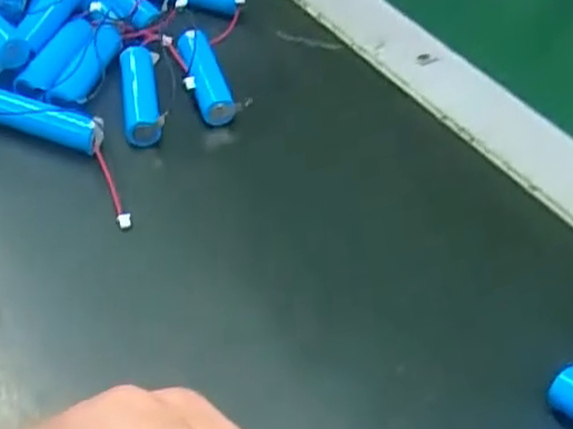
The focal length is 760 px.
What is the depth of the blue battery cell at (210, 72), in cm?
32.2
